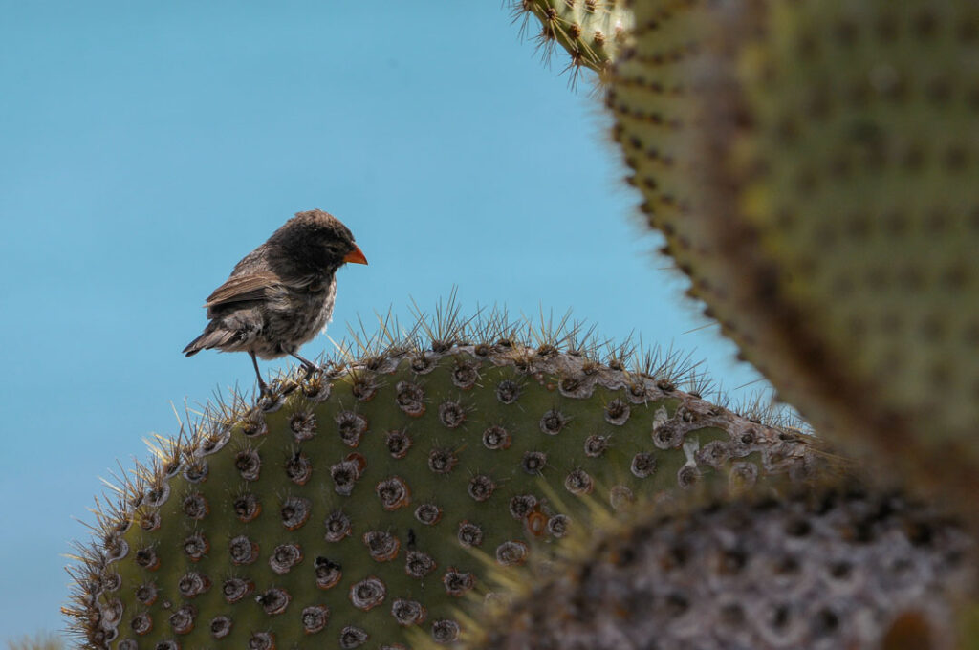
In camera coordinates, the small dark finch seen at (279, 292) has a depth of 70.5 centimetres.
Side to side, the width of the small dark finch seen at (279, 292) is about 5.5 centimetres.
